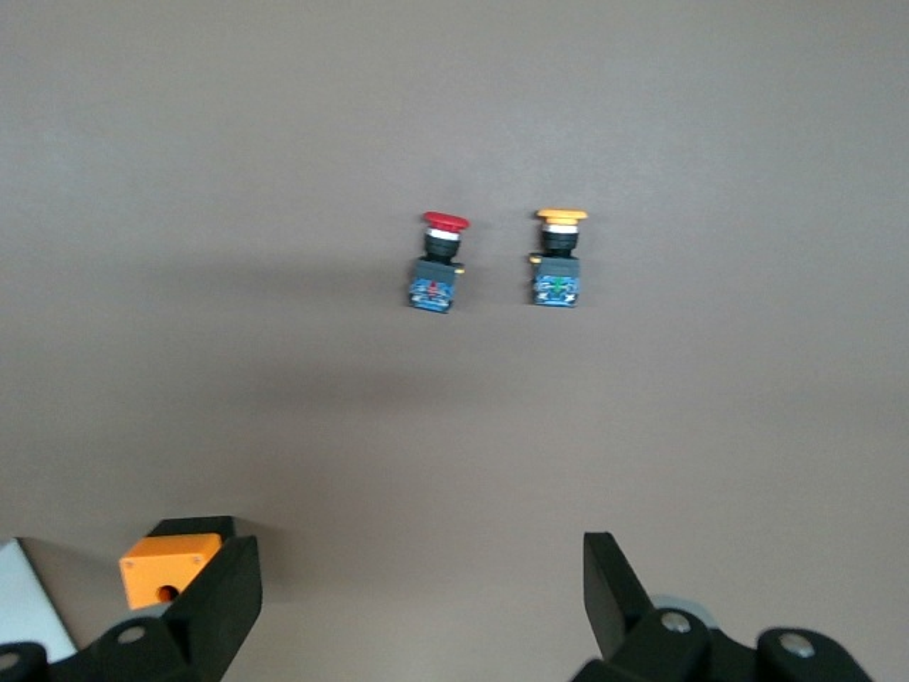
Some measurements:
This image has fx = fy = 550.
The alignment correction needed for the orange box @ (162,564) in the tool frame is 237 millimeters to the left and 162 millimeters down.
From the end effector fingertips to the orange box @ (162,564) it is 403 millimeters.
